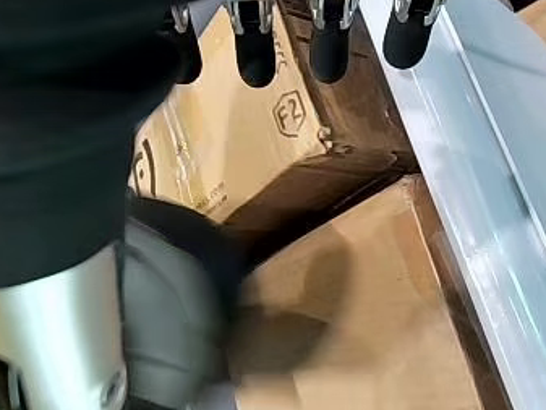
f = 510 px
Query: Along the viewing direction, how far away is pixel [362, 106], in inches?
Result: 11 in
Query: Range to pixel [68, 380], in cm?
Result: 11 cm
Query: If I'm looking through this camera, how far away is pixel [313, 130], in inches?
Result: 10 in
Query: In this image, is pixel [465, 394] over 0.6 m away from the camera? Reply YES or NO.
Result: NO
